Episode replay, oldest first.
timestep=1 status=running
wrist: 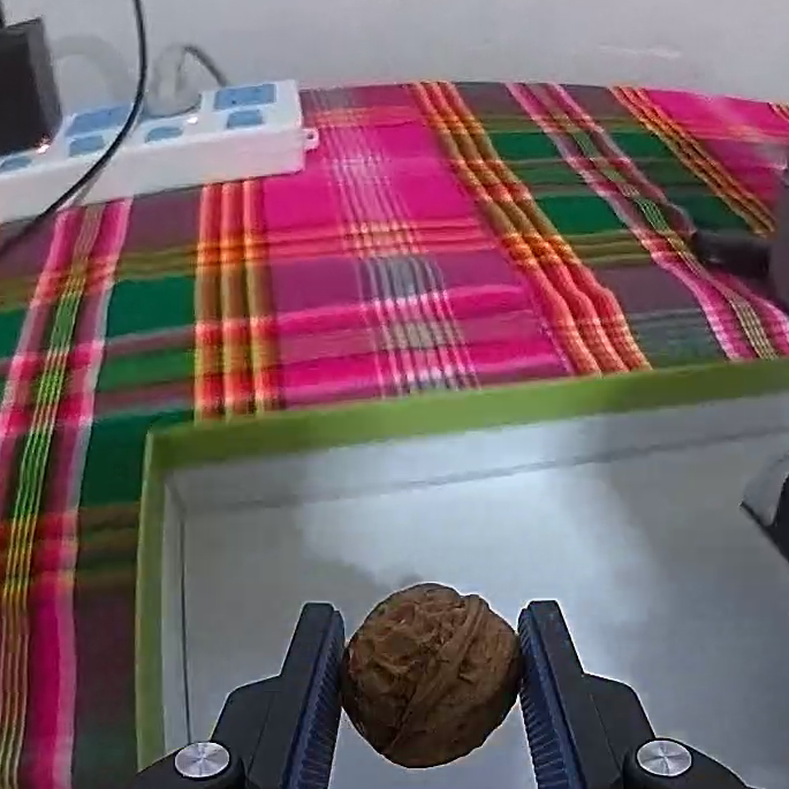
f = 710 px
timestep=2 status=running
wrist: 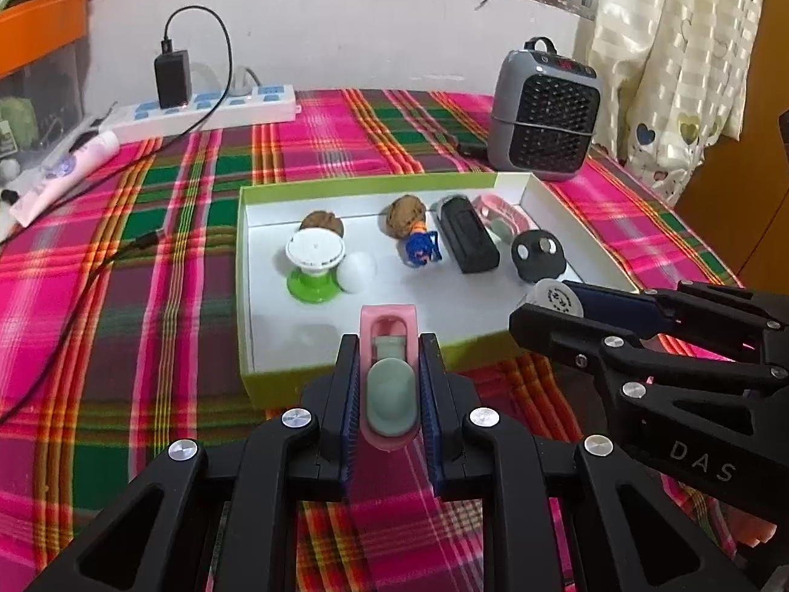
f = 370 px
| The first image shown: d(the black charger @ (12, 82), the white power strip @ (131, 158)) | 8 cm. |
